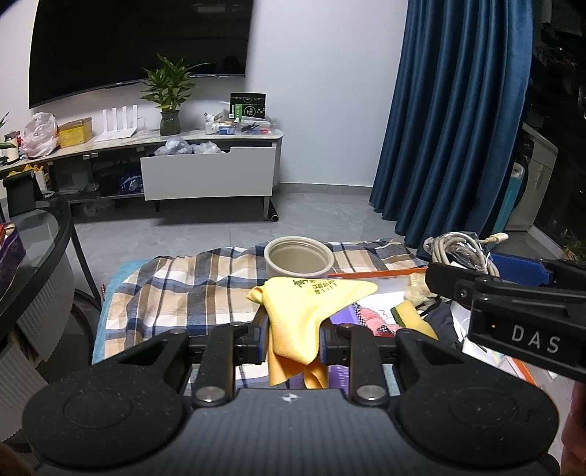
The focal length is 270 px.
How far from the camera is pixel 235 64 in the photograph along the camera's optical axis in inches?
48.39

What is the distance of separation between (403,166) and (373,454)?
164.0 cm

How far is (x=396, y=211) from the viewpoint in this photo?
1.627m

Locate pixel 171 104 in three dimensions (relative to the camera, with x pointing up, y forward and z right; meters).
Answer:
(0.724, 1.130, -0.613)

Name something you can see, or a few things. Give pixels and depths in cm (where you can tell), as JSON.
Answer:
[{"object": "beige round bowl", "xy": [299, 256], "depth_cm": 38.9}, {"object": "glass table", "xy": [37, 256]}, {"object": "yellow cloth", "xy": [303, 311], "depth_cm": 12.8}, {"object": "coiled white USB cable", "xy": [457, 245]}, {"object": "plaid blanket", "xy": [182, 289], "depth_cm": 42.0}, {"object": "orange-rimmed tray", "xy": [370, 274], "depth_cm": 44.0}]

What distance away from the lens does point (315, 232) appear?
1.454 metres

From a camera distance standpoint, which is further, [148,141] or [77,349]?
[148,141]

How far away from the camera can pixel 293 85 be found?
1.436m

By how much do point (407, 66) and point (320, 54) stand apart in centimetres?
53.5

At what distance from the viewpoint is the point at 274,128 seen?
1.447 m

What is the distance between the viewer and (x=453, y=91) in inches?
37.06

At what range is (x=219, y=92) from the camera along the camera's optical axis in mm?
1358

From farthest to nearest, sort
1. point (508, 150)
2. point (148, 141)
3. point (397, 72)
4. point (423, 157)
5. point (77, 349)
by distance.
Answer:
point (397, 72), point (423, 157), point (148, 141), point (508, 150), point (77, 349)

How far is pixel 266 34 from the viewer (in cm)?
121.2

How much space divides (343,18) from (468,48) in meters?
0.826

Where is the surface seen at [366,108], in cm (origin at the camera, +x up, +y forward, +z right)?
(93.7, 159.9, 49.2)

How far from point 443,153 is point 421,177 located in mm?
227

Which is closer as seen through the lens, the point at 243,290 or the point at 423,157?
the point at 243,290
